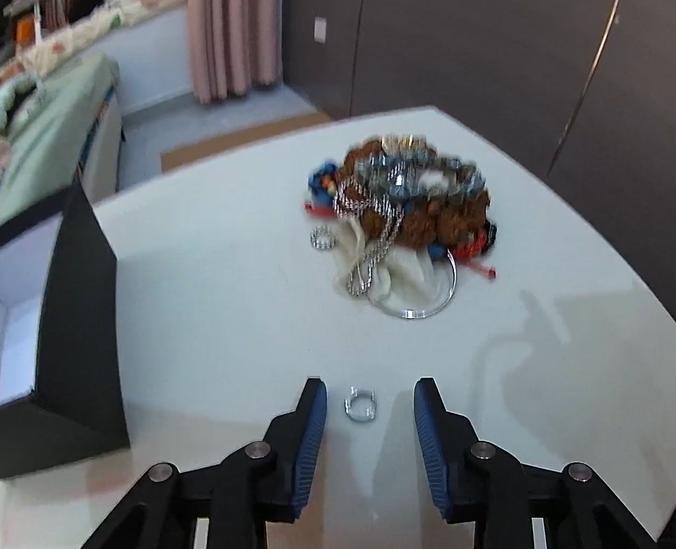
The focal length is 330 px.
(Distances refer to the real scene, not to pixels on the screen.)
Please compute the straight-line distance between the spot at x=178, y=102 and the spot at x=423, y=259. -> The distance is about 164.1 cm.
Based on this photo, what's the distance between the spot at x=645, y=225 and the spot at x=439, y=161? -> Straight line: 48.2 cm.
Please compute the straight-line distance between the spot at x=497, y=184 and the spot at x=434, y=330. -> Close to 13.9 cm.
